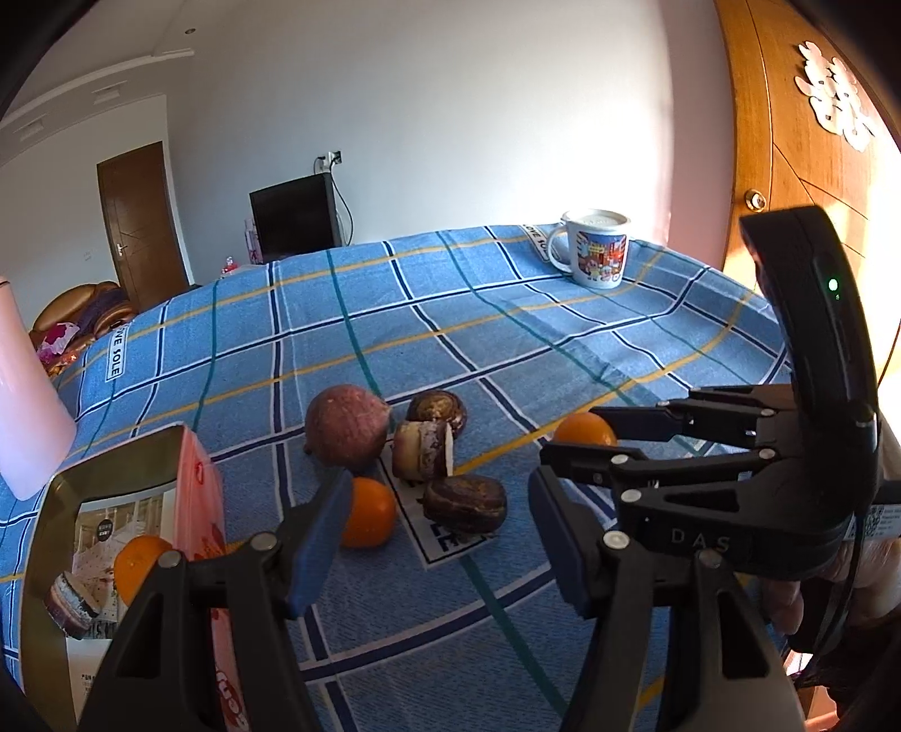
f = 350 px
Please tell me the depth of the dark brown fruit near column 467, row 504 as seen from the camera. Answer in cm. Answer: 14.2 centimetres.
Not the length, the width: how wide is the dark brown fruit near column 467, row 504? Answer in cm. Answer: 3.8 centimetres.
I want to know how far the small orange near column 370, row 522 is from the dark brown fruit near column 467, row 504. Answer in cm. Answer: 4.4 centimetres.
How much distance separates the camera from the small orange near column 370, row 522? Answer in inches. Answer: 5.7 inches.
